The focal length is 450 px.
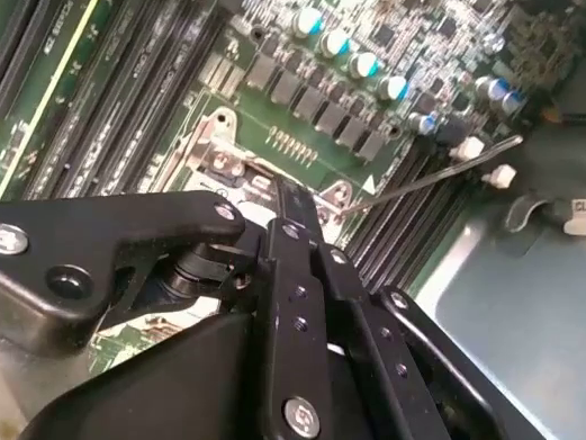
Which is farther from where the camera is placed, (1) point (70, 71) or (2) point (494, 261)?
(2) point (494, 261)

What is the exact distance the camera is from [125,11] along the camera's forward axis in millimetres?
141

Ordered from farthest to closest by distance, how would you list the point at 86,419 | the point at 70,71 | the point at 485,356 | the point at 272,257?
1. the point at 485,356
2. the point at 70,71
3. the point at 272,257
4. the point at 86,419

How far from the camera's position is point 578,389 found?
142 mm

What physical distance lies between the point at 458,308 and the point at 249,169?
109mm

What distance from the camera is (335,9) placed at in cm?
15.9

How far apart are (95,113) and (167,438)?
12.2cm

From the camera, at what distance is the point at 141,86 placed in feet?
0.490

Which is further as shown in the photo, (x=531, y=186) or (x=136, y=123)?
(x=531, y=186)

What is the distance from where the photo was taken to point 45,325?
0.059 metres

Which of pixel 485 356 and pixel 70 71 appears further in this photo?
pixel 485 356

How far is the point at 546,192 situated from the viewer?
181 millimetres

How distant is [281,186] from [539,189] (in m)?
0.108

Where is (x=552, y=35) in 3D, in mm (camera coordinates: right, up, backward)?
(107, 76, -186)

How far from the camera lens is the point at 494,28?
17.8cm

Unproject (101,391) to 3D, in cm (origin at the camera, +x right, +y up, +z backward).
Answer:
(-2.6, -2.3, -5.9)

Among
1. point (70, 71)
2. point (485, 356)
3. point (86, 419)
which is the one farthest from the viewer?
point (485, 356)

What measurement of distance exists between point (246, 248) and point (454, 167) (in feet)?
0.326

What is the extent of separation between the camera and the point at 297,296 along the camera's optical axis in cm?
9.2

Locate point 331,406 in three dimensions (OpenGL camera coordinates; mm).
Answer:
(6, -29, -69)

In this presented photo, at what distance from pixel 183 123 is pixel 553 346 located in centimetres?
15.0

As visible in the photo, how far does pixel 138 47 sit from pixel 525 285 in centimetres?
16.6

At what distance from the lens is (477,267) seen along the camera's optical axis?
0.647ft
